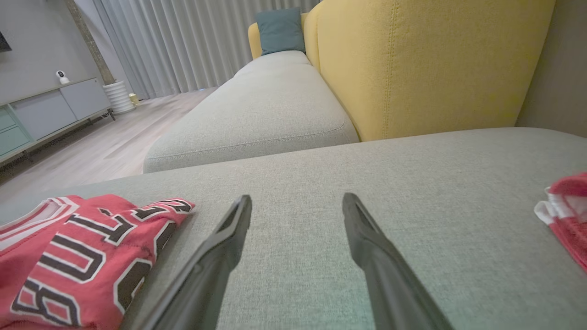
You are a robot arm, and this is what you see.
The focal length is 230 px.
Query: the depth at the garment @ (69, 256)?
Result: approximately 15.5 centimetres
Query: the depth at the yellow backrest @ (436, 69)?
Result: approximately 39.0 centimetres
Query: the depth at the teal pillow @ (280, 30)?
Result: approximately 227.8 centimetres
Query: the depth at point (204, 32)?
Result: approximately 307.5 centimetres
Query: the depth at point (305, 288)?
Result: approximately 15.8 centimetres
Query: the depth at point (240, 117)?
Result: approximately 59.7 centimetres
Query: For the log: distance between the teal pillow @ (280, 30) and point (315, 154)?
Result: approximately 246.2 centimetres
Query: Estimate the camera's range to point (315, 154).
Result: approximately 34.0 centimetres
